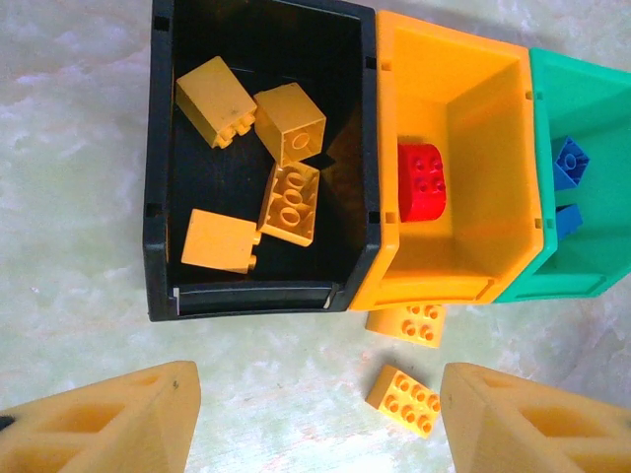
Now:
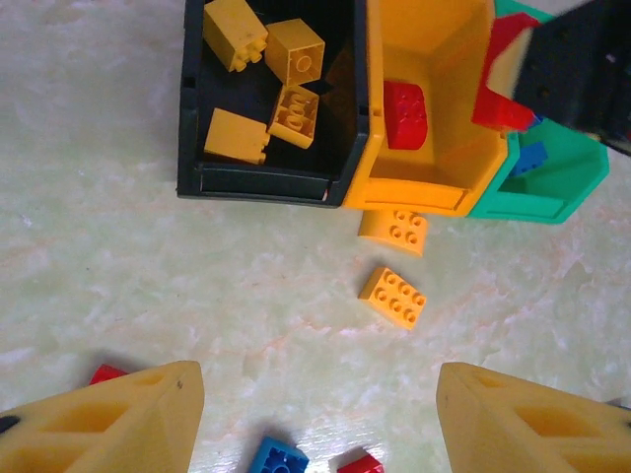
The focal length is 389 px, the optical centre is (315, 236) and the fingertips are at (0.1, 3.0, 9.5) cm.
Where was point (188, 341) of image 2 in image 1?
out of view
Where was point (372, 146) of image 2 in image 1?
[383, 256]
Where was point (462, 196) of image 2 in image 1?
[488, 286]
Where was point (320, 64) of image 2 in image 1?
[321, 139]
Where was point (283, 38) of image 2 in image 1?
[275, 115]
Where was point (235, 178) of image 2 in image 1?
[219, 298]
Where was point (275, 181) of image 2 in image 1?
[268, 295]
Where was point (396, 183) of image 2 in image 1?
[412, 282]
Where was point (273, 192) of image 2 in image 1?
[266, 306]
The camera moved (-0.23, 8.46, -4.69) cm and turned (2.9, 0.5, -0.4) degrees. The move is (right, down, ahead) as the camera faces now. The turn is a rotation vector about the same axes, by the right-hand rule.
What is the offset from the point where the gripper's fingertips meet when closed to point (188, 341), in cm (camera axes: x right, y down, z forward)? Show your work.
In image 1: out of view, so can't triangulate
Depth by eye ≈ 27.7 cm
Right of the camera = (x − centre x) × depth ÷ focal length = (188 − 315) × 27.7 ÷ 389 = -9.0 cm
Down from the camera = (y − centre y) × depth ÷ focal length = (341 − 236) × 27.7 ÷ 389 = 7.5 cm
Offset = (right, down, depth) − fingertips = (-9.0, 7.5, 27.7) − (0.1, 3.0, 9.5) = (-9.1, 4.5, 18.2) cm
Would the fingertips close on that exact spot? no
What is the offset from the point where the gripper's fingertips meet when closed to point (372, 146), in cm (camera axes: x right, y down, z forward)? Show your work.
In image 1: (383, 256)
Lens distortion: small
With the camera's turn undone = (383, 256) rotated by (-2.9, -0.5, 0.4) degrees = (380, 276)
Shift in y = 276 − 146 = 130 px
Pixels from centre = 276 − 236 = 40 px
Depth = (focal length × move down − pixels from centre × move ahead) ÷ shift = (389 × 8.46 − 40 × (-4.69)) ÷ 130 = (3290.94 − (-187.6)) ÷ 130 = 3478.54 ÷ 130 = 26.8 cm
Right of the camera = (x − centre x) × depth ÷ focal length = (372 − 315) × 26.8 ÷ 389 = 3.9 cm
Down from the camera = (y − centre y) × depth ÷ focal length = (146 − 236) × 26.8 ÷ 389 = -6.2 cm
Offset = (right, down, depth) − fingertips = (3.9, -6.2, 26.8) − (0.1, 3.0, 9.5) = (3.8, -9.2, 17.3) cm
Would the fingertips close on that exact spot? no
